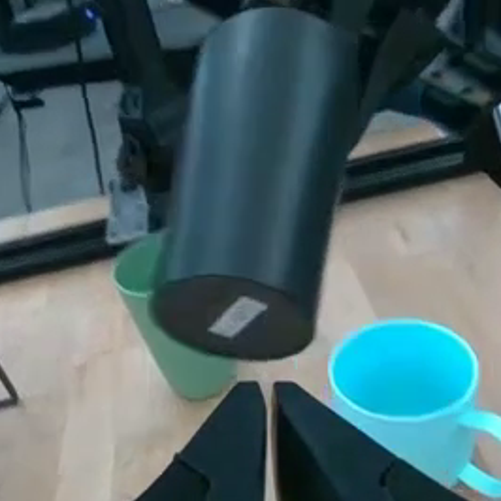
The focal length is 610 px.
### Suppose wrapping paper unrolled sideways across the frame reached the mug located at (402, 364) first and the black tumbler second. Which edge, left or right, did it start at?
right

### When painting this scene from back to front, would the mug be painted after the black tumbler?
no

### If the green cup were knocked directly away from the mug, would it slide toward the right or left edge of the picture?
left

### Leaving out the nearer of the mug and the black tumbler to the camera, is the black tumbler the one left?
no

